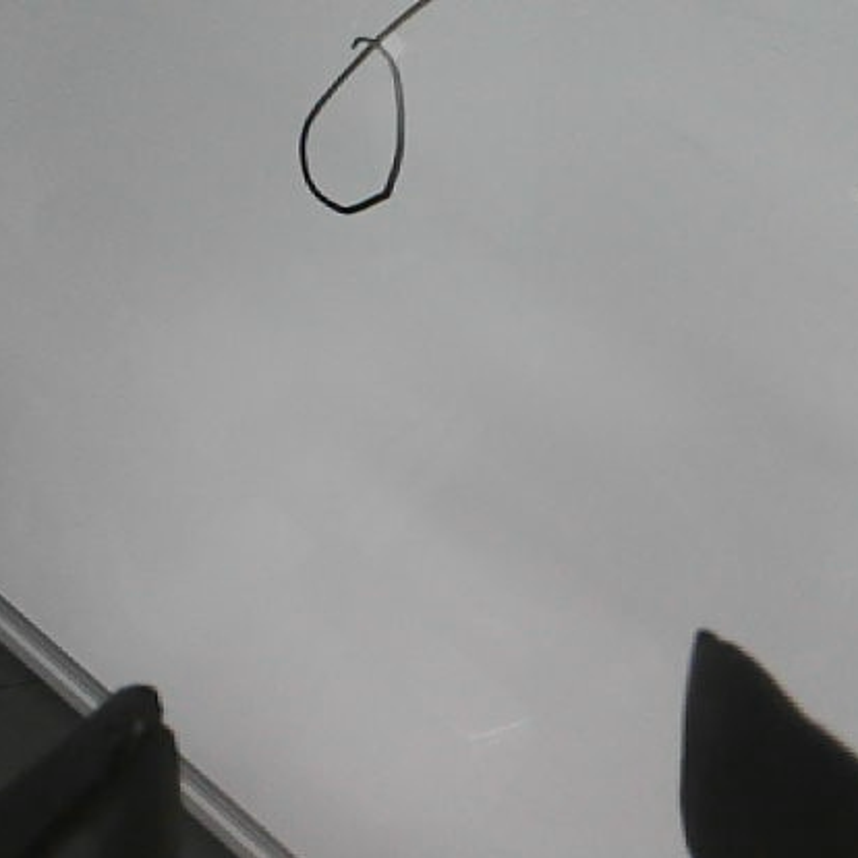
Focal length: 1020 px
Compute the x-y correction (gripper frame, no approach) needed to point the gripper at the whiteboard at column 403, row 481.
Left 0.009 m, down 0.057 m.

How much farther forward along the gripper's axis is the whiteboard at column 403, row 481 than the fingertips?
0.235 m.

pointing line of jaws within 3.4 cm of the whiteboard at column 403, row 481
No

